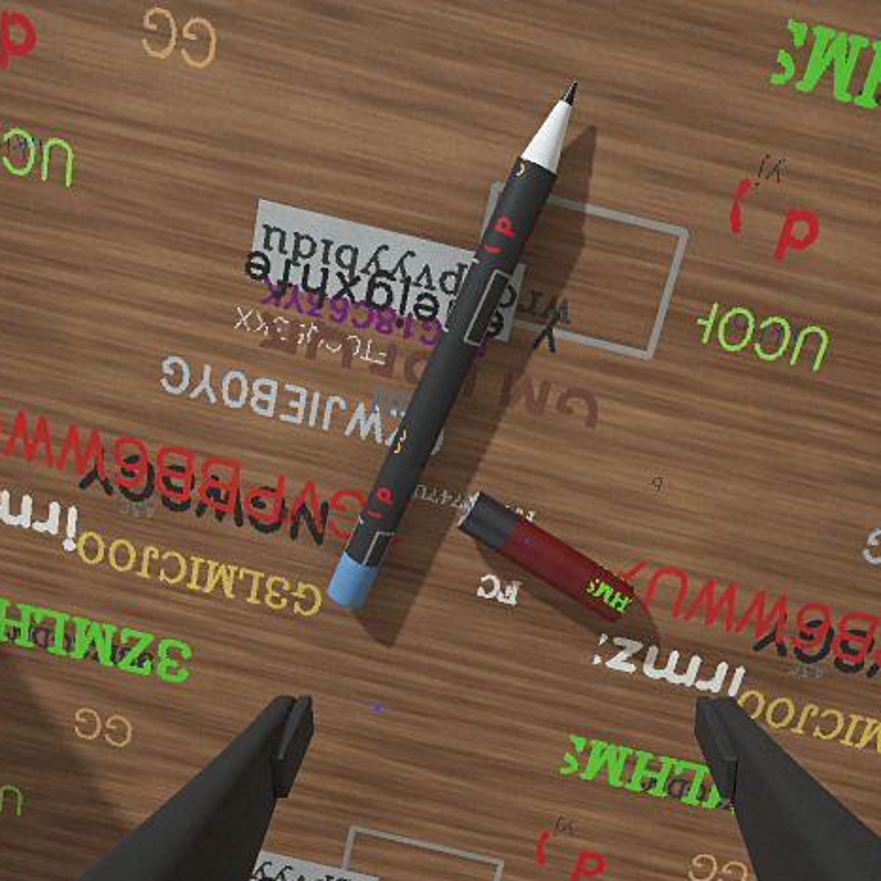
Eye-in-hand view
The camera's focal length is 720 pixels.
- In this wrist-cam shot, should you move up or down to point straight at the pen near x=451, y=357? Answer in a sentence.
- In my own camera frame, to point at the pen near x=451, y=357 I have to go up.
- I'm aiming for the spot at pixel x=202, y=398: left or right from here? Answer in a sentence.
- The side of the gripper that the spot at pixel x=202, y=398 is on is the left.
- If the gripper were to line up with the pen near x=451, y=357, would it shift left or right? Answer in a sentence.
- From the hand's current position, the pen near x=451, y=357 is to the left.
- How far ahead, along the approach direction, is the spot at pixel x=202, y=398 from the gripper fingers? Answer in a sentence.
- The forward offset of the spot at pixel x=202, y=398 from the gripper's fingertips along the tool axis is 2 inches.
